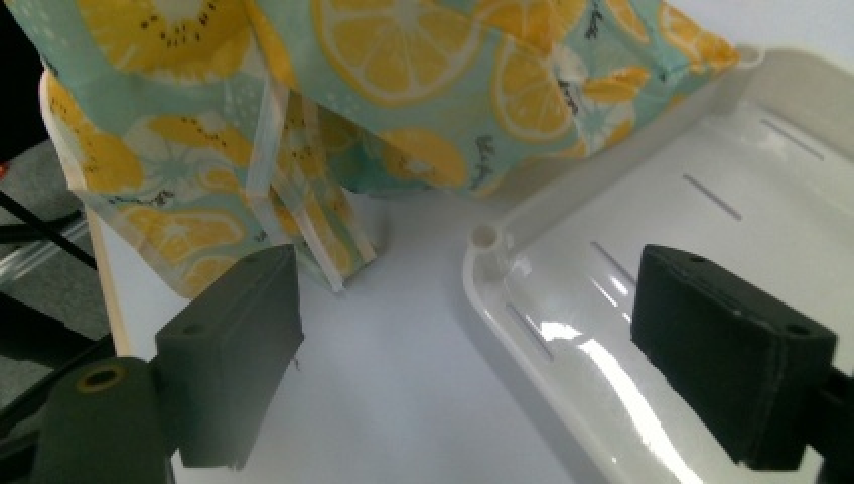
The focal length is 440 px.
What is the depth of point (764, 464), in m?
0.068
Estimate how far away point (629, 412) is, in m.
0.192
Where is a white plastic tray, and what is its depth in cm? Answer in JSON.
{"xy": [724, 186], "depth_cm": 22.6}
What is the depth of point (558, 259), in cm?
22.8
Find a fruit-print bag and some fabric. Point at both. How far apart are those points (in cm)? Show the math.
Fruit-print bag: at (156, 81), depth: about 13.4 cm
Fabric: at (232, 105), depth: about 14.7 cm
Difference in the image plane: about 1.8 cm
Depth difference = 14.7 - 13.4 = 1.3 cm
Straight-line distance = sqrt(difference in the image plane^2 + depth difference^2) = sqrt(1.8^2 + 1.3^2) = 2.2 cm
